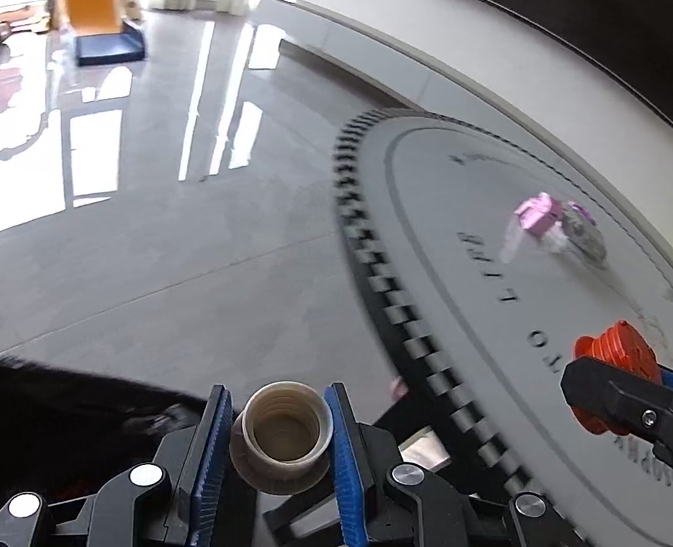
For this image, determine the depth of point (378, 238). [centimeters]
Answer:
28.8 cm.
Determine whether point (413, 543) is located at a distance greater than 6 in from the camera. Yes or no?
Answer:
No.
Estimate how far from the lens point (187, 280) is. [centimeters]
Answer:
74.1 cm.
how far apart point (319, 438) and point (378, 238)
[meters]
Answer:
0.202 m.
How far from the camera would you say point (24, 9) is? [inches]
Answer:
61.6 in.
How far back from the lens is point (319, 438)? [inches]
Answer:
4.0 in.
